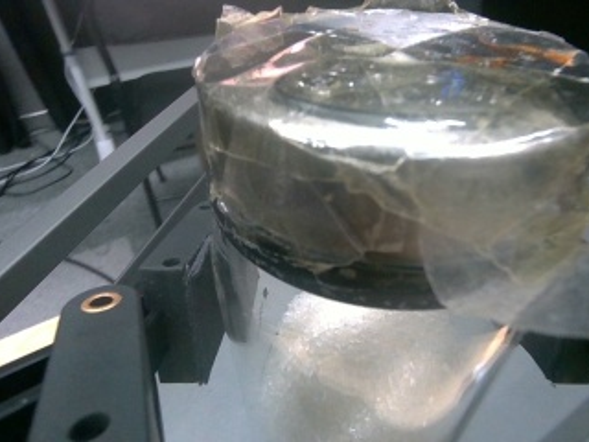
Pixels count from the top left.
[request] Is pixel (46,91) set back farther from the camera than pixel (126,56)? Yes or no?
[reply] Yes
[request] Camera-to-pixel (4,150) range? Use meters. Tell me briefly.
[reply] Pixel (4,150) sits 1.90 m from the camera.
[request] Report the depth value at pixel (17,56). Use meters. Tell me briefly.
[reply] From where the picture was taken, pixel (17,56) is about 1.76 m away.
